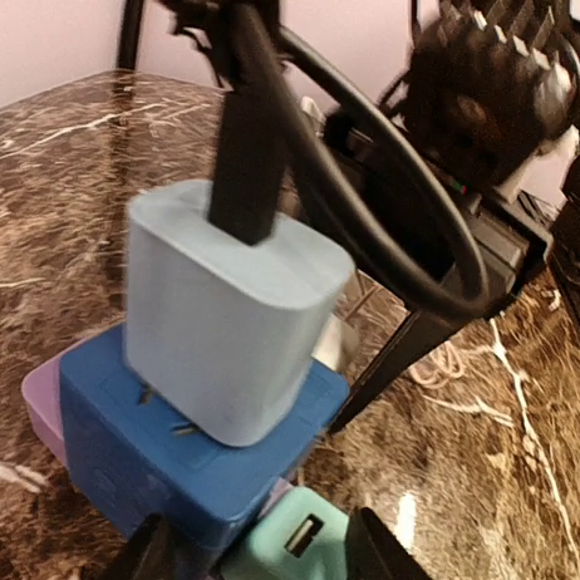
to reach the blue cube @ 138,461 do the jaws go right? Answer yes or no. no
